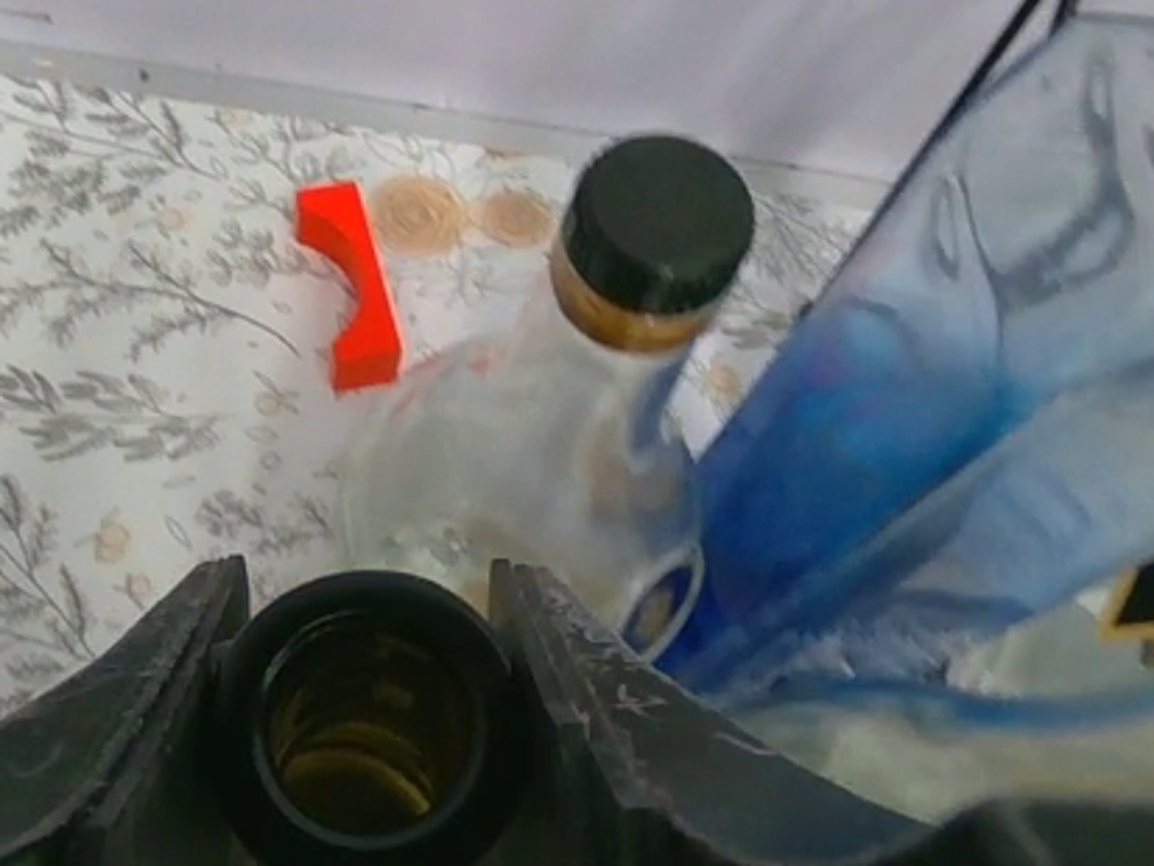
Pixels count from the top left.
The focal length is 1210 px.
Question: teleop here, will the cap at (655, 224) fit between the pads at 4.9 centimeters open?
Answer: Yes.

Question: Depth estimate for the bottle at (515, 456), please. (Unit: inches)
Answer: Around 9.7 inches.

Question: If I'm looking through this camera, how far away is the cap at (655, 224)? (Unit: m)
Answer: Around 0.180 meters.

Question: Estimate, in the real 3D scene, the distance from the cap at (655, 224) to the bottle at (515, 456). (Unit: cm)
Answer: Around 7.8 centimeters.

